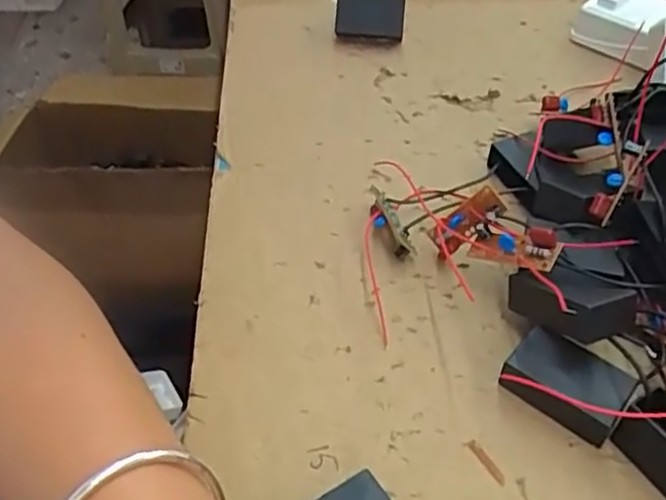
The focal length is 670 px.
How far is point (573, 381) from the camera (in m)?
0.273
